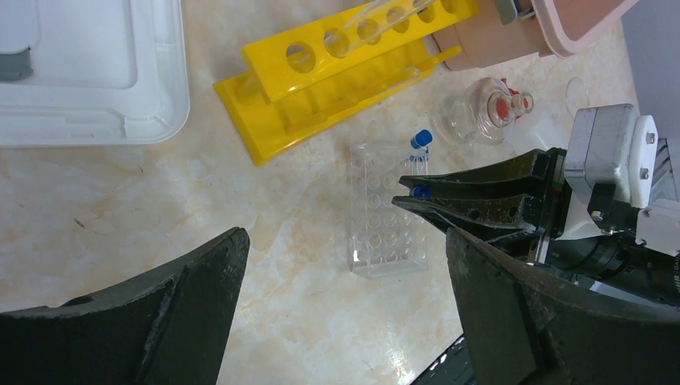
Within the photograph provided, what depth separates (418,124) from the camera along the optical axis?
405mm

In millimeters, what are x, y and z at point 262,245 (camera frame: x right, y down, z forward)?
(-76, 49, 315)

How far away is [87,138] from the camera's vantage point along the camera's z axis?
0.794 ft

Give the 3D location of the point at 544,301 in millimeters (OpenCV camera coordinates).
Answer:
(44, 24, 76)

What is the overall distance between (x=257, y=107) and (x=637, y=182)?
0.262m

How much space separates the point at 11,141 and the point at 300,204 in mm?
211

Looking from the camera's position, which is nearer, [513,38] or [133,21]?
[133,21]

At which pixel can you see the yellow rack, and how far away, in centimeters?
[345, 64], 25.3 centimeters

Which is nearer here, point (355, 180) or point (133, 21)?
point (133, 21)

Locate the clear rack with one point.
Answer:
(384,216)

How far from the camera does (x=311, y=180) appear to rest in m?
0.339

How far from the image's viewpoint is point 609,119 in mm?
167

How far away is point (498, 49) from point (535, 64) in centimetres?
21.6

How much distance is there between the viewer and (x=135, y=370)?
71mm

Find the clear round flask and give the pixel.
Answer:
(485, 111)

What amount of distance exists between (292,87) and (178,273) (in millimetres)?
168

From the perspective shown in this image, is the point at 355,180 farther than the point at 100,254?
Yes

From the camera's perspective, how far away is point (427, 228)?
412 mm

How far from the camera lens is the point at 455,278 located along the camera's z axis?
13.7 cm

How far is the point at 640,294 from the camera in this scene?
0.233 metres
